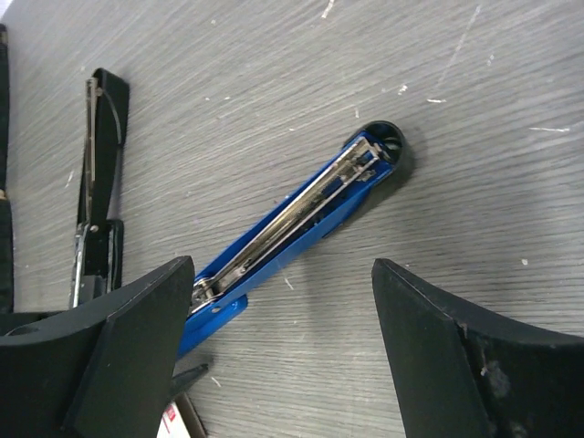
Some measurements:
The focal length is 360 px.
Question: What's the camera's distance to point <177, 207>?
Answer: Roughly 0.281 m from the viewpoint.

Question: how far apart point <78, 345> and point <529, 98>
Answer: My estimate is 0.175 m.

Question: How much distance lies between point <57, 27> and point <182, 309>, point to point?
Answer: Around 0.475 m, point to point.

Question: the depth at point <78, 345>?
Answer: Point <78, 345> sits about 0.070 m away.

Question: Depth estimate for point <182, 309>, please.
Answer: Around 0.137 m.

Question: Could you work out the distance between point <246, 398> and point <177, 207>?
Answer: Straight line: 0.148 m.

Question: Quick one: depth of point <246, 398>?
Answer: Around 0.228 m.

